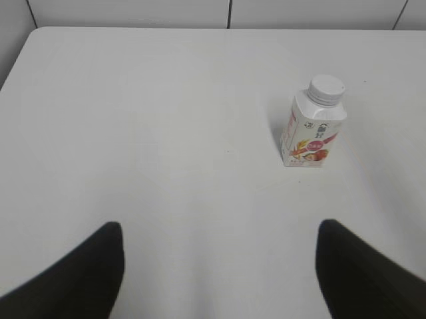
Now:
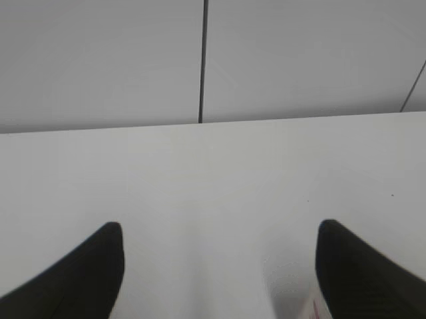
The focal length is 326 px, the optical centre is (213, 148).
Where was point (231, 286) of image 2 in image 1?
[248, 120]
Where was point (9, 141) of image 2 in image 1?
[99, 33]
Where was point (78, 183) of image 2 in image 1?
[149, 61]
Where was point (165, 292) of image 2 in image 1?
[208, 118]
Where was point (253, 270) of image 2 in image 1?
[262, 113]
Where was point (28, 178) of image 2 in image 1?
[116, 55]
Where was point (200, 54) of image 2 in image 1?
out of view
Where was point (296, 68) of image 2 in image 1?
out of view
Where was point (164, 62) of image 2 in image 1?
out of view
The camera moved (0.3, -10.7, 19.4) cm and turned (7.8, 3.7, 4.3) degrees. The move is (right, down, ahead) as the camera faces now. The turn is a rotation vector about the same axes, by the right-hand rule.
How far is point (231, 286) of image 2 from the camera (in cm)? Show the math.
Match in image 1: (248, 120)
Lens distortion: small
With the camera's turn undone = (248, 120) rotated by (-7.8, -3.7, -4.3) degrees = (226, 163)
Parallax in y = 163 - 286 = -123 px
Pixels from centre = 163 - 148 = 15 px
Depth = (focal length · move down - pixels from centre · move ahead) / parallax = (326 · (-10.7) - 15 · 19.4) / (-123) = (-3488.2 - 291) / (-123) = -3779.2 / (-123) = 30.7 cm
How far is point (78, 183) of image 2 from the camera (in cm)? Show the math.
Match in image 1: (149, 61)
Lens distortion: small
With the camera's turn undone = (149, 61) rotated by (-7.8, -3.7, -4.3) degrees = (124, 112)
Parallax in y = 112 - 183 = -71 px
Pixels from centre = 112 - 148 = -36 px
Depth = (focal length · move down - pixels from centre · move ahead) / parallax = (326 · (-10.7) - (-36) · 19.4) / (-71) = (-3488.2 - (-698.4)) / (-71) = -2789.8 / (-71) = 39.3 cm
